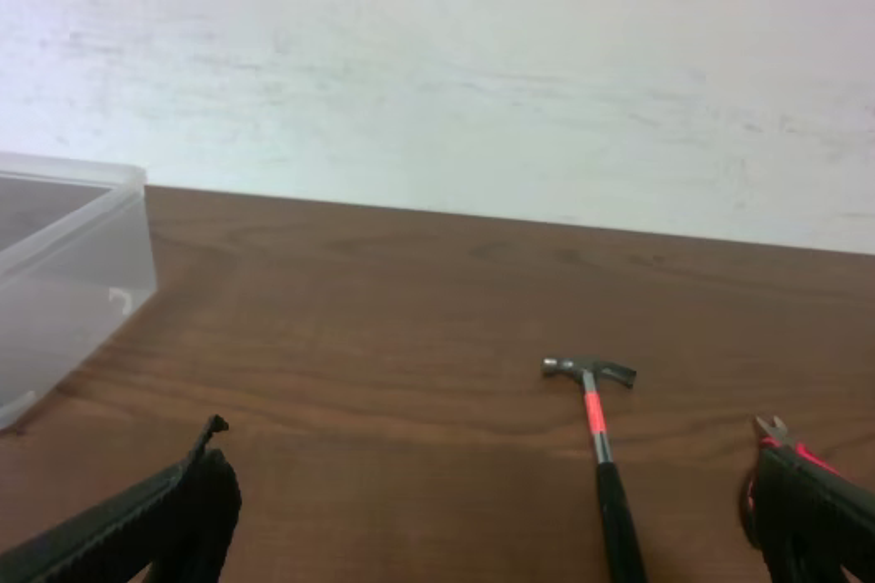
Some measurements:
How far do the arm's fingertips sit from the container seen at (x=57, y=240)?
Estimated at 0.323 meters.

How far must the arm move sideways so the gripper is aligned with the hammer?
Something like 0.066 meters right.

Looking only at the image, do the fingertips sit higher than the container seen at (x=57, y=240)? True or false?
False.

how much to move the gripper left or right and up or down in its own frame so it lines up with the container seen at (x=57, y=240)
You'd move 0.243 meters left and 0.025 meters down.

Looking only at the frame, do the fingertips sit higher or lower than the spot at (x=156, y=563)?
In the frame, the fingertips appear higher than the spot at (x=156, y=563).

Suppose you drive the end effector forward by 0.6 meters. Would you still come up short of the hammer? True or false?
false

